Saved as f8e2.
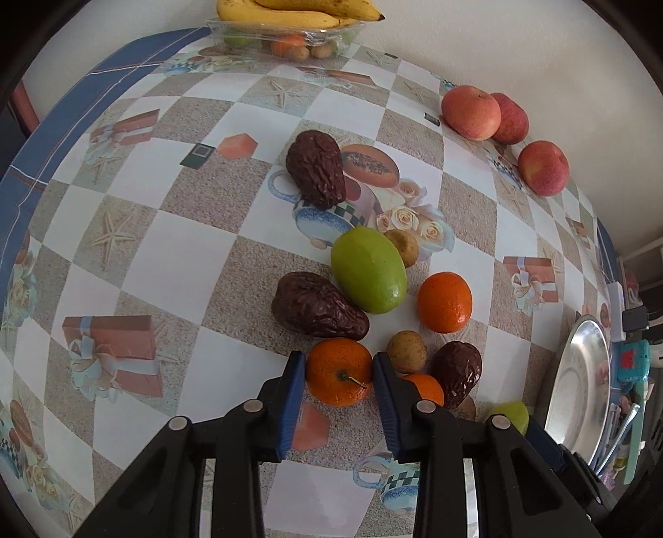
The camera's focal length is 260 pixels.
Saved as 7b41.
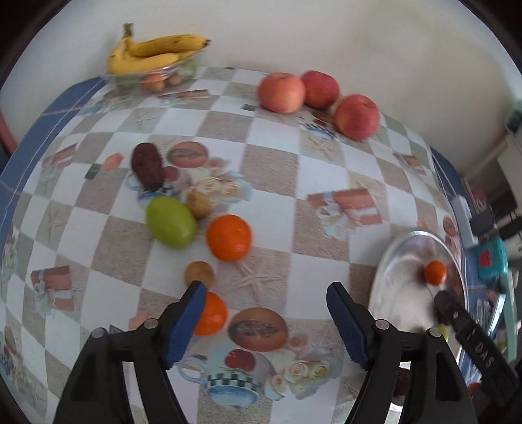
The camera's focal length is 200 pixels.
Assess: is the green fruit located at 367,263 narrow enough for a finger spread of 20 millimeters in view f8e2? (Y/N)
N.
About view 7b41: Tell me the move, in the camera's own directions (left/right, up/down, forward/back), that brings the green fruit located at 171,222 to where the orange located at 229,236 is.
47 millimeters right, 11 millimeters down and 6 millimeters forward.
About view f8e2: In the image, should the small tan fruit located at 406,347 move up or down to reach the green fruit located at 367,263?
Up.
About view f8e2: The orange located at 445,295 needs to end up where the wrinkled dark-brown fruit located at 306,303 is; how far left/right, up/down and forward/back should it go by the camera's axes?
78 millimeters left, 3 millimeters down and 17 millimeters back.
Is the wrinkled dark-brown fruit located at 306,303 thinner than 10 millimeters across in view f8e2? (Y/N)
N.
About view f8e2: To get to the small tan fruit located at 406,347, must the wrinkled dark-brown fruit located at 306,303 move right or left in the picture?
Right.
